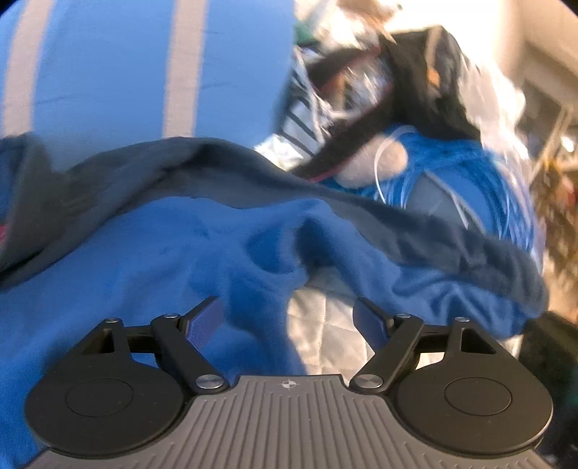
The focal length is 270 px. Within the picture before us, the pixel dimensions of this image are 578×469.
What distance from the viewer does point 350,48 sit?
342mm

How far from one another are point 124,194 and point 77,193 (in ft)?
0.167

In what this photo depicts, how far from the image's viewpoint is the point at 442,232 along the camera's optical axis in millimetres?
308

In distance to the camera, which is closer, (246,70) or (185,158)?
(185,158)

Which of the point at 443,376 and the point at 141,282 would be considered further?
the point at 141,282

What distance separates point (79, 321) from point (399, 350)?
0.194 meters

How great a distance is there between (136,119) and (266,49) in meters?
0.204

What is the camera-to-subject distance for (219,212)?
0.256m

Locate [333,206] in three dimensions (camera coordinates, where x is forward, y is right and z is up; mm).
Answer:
(323, 57, 40)

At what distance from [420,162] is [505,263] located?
20.4 centimetres

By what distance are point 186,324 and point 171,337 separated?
1.3 centimetres

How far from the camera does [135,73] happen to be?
0.221 meters

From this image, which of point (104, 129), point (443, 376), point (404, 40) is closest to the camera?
point (443, 376)

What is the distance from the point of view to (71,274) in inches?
6.23

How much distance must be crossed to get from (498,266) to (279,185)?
313 millimetres

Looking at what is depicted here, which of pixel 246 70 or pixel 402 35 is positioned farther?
pixel 402 35

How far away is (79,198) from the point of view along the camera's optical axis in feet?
0.627

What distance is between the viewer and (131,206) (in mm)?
228

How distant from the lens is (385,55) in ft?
1.174

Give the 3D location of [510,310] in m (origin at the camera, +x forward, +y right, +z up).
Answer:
(0.258, 0.303, -0.097)

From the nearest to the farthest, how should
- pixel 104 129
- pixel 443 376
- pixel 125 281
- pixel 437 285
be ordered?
pixel 443 376, pixel 125 281, pixel 104 129, pixel 437 285

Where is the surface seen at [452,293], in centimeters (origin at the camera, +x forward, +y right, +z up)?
(27.5, 20.0, -6.5)

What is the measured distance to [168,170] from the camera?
25.1cm
